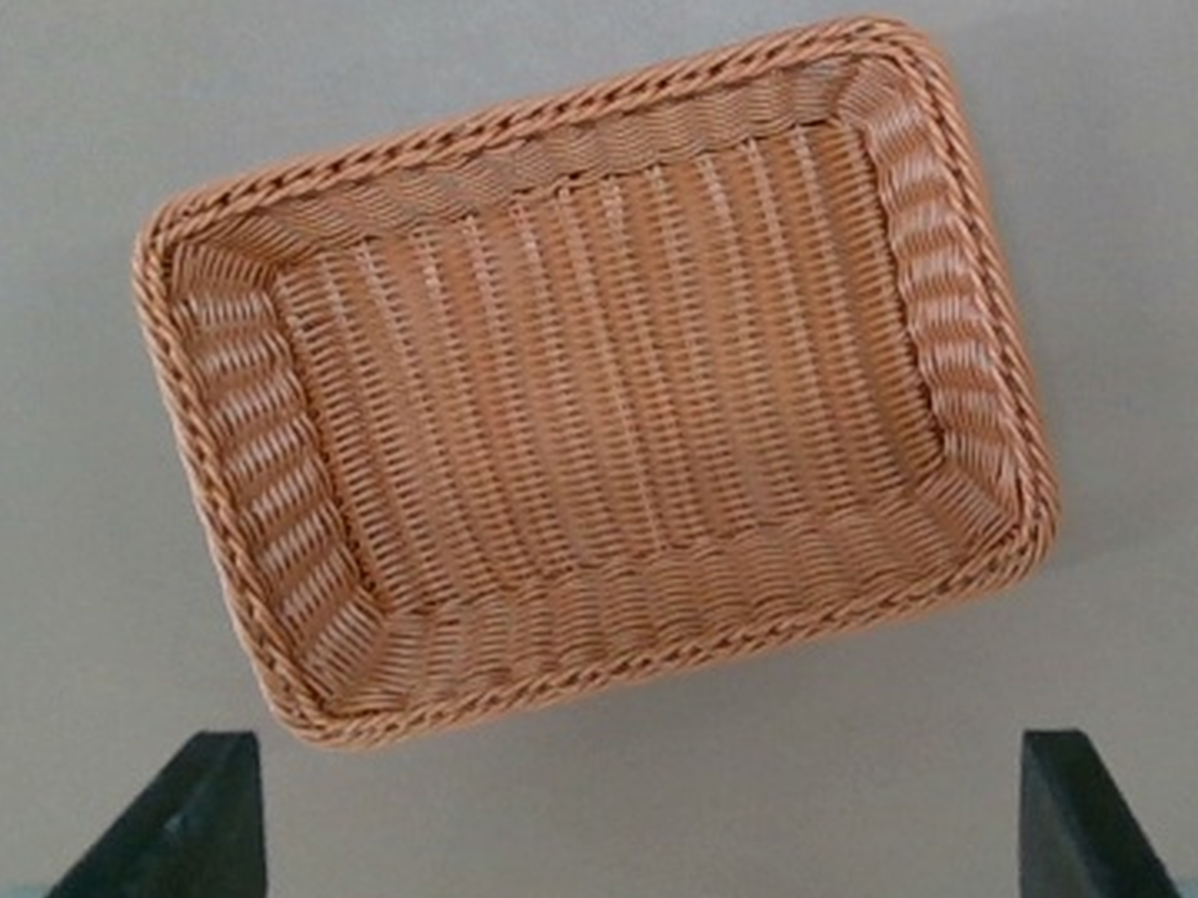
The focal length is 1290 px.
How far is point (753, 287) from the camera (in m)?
0.58
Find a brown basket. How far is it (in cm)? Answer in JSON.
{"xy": [630, 377], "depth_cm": 58.0}
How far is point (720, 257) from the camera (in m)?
0.57
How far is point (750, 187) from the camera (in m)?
0.57
